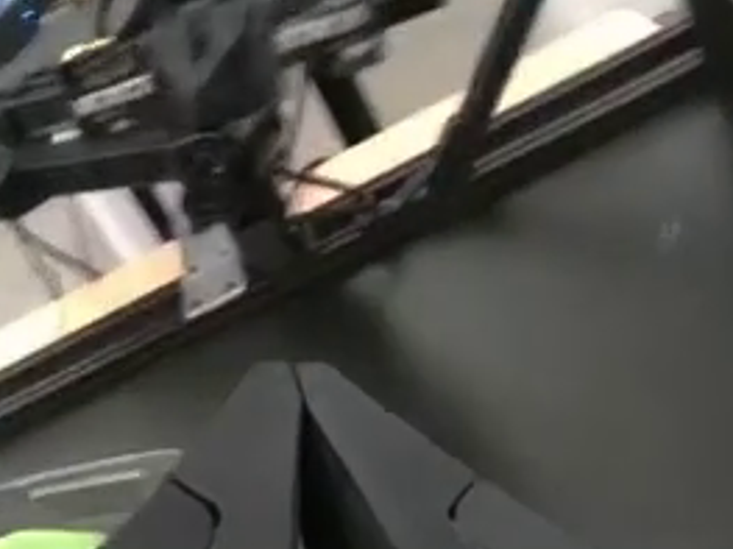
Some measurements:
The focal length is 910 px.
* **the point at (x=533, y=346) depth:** 56.1 centimetres
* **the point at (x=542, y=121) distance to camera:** 71.4 centimetres
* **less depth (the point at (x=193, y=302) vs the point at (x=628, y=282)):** the point at (x=628, y=282)
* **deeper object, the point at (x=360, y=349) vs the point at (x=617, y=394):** the point at (x=360, y=349)
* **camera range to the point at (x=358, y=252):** 70.2 centimetres
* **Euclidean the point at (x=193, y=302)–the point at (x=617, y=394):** 33.7 centimetres
